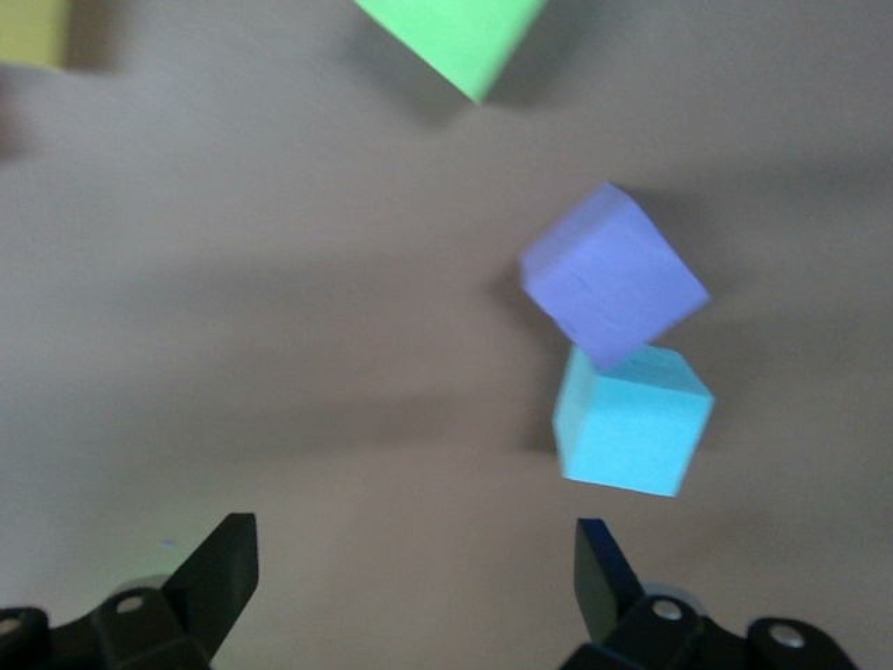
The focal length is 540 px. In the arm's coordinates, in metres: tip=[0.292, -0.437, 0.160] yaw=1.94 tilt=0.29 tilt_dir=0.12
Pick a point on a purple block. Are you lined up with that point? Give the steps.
Purple block: pixel (603, 272)
Going straight down, the gripper lands at: (452, 344)
Gap right in the image ≈ 0.072 m
Gap up in the image ≈ 0.058 m
Image right, in the arm's axes = (cos(yaw), sin(yaw)) = (cos(1.94), sin(1.94)) = (-0.361, 0.933)
Image up, in the arm's axes = (-sin(yaw), cos(yaw)) = (-0.933, -0.361)
Move = gap right × image right + gap up × image up = 0.072 × (-0.361, 0.933) + 0.058 × (-0.933, -0.361) = (-0.080, 0.046) m
Goal = tip + move = (0.292, -0.437) + (-0.080, 0.046) = (0.212, -0.391) m
Length of the move = √((-0.080)² + 0.046²) = 0.092 m
Lined up (within 0.02 m)? 0.092 ≥ 0.02, so no
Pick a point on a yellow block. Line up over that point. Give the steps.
Yellow block: pixel (32, 24)
Going straight down, the gripper lands at: (452, 344)
Gap right in the image ≈ -0.194 m
Gap up in the image ≈ 0.169 m
Image right, in the arm's axes = (cos(yaw), sin(yaw)) = (cos(1.94), sin(1.94)) = (-0.361, 0.933)
Image up, in the arm's axes = (-sin(yaw), cos(yaw)) = (-0.933, -0.361)
Move = gap right × image right + gap up × image up = -0.194 × (-0.361, 0.933) + 0.169 × (-0.933, -0.361) = (-0.088, -0.242) m
Goal = tip + move = (0.292, -0.437) + (-0.088, -0.242) = (0.204, -0.679) m
Length of the move = √((-0.088)² + (-0.242)²) = 0.258 m
Lined up already (within 0.02 m)? 0.258 ≥ 0.02, so no
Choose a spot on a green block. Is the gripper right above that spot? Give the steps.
Green block: pixel (466, 38)
Going straight down, the gripper lands at: (452, 344)
Gap right in the image ≈ 0.013 m
Gap up in the image ≈ 0.150 m
Image right, in the arm's axes = (cos(yaw), sin(yaw)) = (cos(1.94), sin(1.94)) = (-0.361, 0.933)
Image up, in the arm's axes = (-sin(yaw), cos(yaw)) = (-0.933, -0.361)
Move = gap right × image right + gap up × image up = 0.013 × (-0.361, 0.933) + 0.150 × (-0.933, -0.361) = (-0.145, -0.042) m
Goal = tip + move = (0.292, -0.437) + (-0.145, -0.042) = (0.147, -0.479) m
Length of the move = √((-0.145)² + (-0.042)²) = 0.151 m
Lined up (within 0.02 m)? 0.151 ≥ 0.02, so no
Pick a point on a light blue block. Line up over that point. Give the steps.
Light blue block: pixel (631, 419)
Going straight down, the gripper lands at: (452, 344)
Gap right in the image ≈ 0.091 m
Gap up in the image ≈ -0.016 m
Image right, in the arm's axes = (cos(yaw), sin(yaw)) = (cos(1.94), sin(1.94)) = (-0.361, 0.933)
Image up, in the arm's axes = (-sin(yaw), cos(yaw)) = (-0.933, -0.361)
Move = gap right × image right + gap up × image up = 0.091 × (-0.361, 0.933) + (-0.016) × (-0.933, -0.361) = (-0.018, 0.091) m
Goal = tip + move = (0.292, -0.437) + (-0.018, 0.091) = (0.274, -0.346) m
Length of the move = √((-0.018)² + 0.091²) = 0.093 m
Lined up already (within 0.02 m)? 0.093 ≥ 0.02, so no
